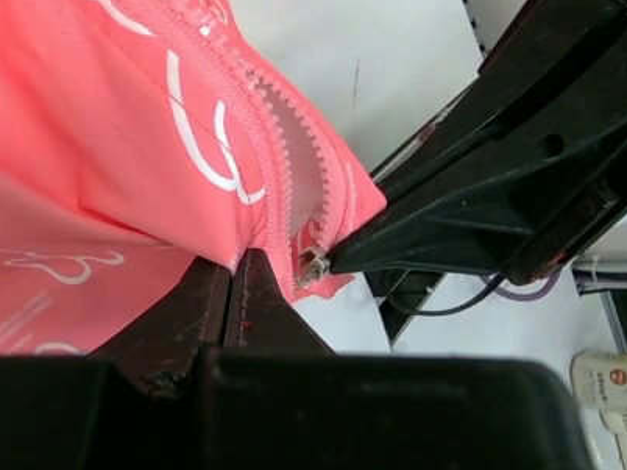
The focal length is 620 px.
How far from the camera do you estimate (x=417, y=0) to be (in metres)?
0.591

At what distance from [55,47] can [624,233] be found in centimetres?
76.6

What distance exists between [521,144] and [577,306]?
2.193 ft

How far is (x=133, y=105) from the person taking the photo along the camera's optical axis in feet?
0.421

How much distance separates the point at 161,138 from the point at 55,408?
0.332ft

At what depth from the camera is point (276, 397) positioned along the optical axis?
3.4cm

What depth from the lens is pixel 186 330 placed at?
9.2 centimetres

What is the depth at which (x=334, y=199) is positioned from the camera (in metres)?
0.186

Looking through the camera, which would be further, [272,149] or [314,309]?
[314,309]

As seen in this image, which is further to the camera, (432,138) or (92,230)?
(432,138)

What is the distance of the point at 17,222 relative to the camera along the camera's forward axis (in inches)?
5.76

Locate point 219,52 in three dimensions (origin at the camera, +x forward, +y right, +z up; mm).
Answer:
(127, -20, 39)

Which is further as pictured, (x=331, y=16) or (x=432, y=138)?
(x=331, y=16)

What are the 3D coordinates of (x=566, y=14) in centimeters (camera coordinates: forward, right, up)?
(20.2, 8.3, 7.2)

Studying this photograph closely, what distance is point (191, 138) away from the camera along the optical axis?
0.417 ft

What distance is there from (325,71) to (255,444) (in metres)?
0.470

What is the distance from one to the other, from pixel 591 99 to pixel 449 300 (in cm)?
41.2

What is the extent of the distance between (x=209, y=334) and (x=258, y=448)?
0.059 metres

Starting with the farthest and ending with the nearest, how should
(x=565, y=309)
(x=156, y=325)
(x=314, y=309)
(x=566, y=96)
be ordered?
1. (x=565, y=309)
2. (x=314, y=309)
3. (x=566, y=96)
4. (x=156, y=325)

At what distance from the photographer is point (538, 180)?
0.221 metres

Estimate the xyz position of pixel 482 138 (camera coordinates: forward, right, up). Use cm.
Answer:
(21.1, 5.7, 3.3)

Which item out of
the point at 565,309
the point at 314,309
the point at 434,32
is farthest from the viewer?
the point at 565,309

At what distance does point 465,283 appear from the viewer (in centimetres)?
61.7
